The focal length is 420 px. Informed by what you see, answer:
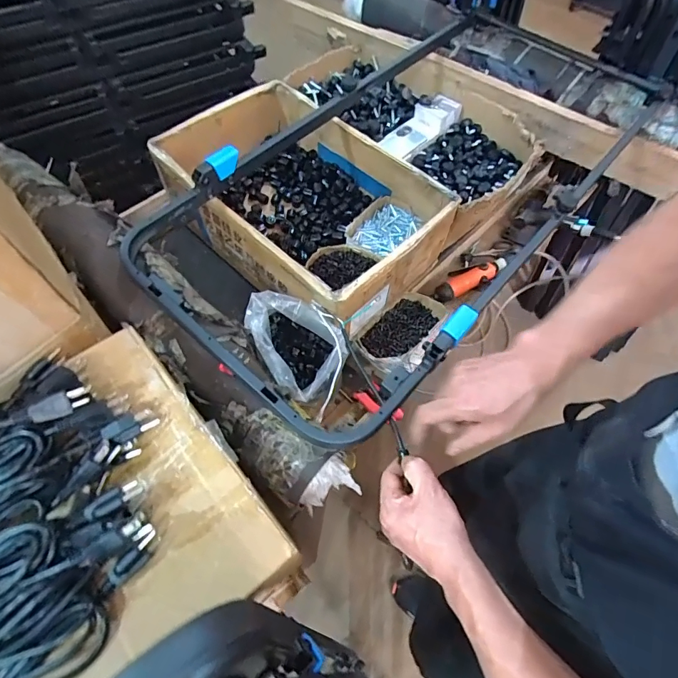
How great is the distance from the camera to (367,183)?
94.6cm

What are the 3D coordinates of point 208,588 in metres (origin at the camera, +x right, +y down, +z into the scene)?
(-0.126, 0.240, 0.404)

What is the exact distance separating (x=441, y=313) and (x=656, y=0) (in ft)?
2.623

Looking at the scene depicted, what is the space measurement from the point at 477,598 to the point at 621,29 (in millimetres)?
1159

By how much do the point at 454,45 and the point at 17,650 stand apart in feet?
4.660

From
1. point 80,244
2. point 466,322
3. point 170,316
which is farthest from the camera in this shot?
point 80,244

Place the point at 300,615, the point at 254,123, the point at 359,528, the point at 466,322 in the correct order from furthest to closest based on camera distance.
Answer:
the point at 359,528 > the point at 300,615 > the point at 254,123 > the point at 466,322

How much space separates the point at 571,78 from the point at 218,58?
1.215 m

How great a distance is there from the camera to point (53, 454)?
16.99 inches

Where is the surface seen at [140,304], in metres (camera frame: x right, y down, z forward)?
(-0.294, -0.051, 0.622)

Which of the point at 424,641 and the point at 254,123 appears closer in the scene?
the point at 424,641

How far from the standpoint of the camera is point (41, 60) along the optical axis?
3.980 ft

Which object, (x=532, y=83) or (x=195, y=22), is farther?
(x=195, y=22)

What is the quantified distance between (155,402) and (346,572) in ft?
3.314

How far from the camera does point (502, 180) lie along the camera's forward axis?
97.4 cm

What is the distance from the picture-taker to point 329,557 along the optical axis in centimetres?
125.7

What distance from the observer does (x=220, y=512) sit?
0.429 m

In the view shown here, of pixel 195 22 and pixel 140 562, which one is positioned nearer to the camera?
pixel 140 562

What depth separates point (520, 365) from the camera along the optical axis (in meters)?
0.452

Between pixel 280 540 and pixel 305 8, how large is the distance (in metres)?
1.341

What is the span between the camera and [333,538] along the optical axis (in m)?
1.284

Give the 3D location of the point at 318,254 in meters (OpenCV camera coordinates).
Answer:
(-0.040, -0.168, 0.833)

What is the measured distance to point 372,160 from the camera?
87.8cm
